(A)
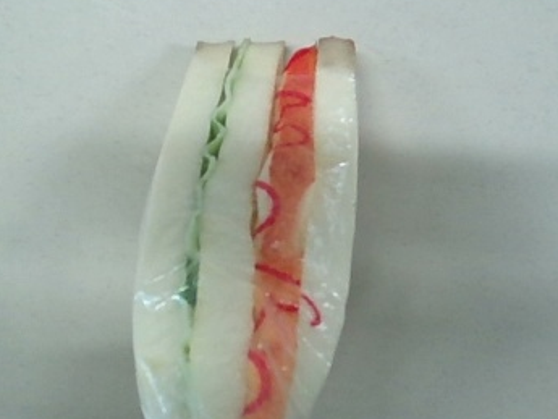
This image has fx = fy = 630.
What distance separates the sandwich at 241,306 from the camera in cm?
12.9

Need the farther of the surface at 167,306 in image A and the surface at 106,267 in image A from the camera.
surface at 106,267 in image A

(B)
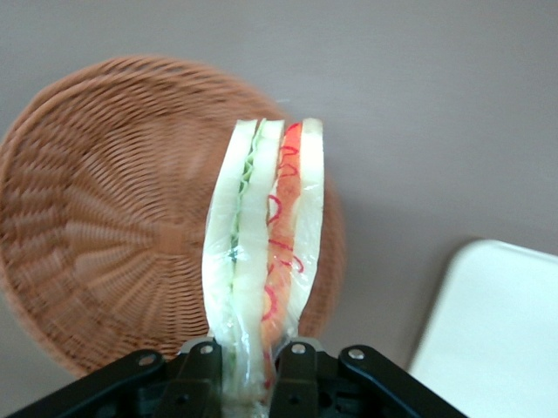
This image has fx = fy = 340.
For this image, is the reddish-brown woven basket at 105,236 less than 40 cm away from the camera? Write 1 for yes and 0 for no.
1

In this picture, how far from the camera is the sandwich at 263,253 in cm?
13.3

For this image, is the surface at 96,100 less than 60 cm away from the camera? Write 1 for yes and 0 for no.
1

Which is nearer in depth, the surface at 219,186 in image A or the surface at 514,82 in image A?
surface at 219,186 in image A

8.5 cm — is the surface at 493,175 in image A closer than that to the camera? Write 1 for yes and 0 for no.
0

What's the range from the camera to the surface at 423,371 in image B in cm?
32.6

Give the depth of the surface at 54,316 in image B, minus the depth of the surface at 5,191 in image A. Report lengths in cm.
9.7

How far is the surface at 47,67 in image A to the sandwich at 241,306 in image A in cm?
11.1

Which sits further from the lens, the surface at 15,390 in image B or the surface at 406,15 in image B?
surface at 15,390 in image B

